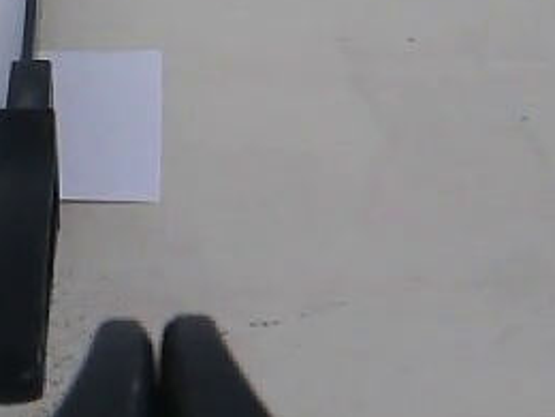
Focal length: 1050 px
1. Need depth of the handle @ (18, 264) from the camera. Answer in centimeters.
Approximately 27.4cm
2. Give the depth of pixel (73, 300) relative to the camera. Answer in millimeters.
Approximately 363mm
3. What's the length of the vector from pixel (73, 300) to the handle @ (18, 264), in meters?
Approximately 0.090m
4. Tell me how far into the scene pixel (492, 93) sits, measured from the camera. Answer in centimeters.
Approximately 46.8cm
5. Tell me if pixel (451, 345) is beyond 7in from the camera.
Yep
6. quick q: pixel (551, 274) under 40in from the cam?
Yep
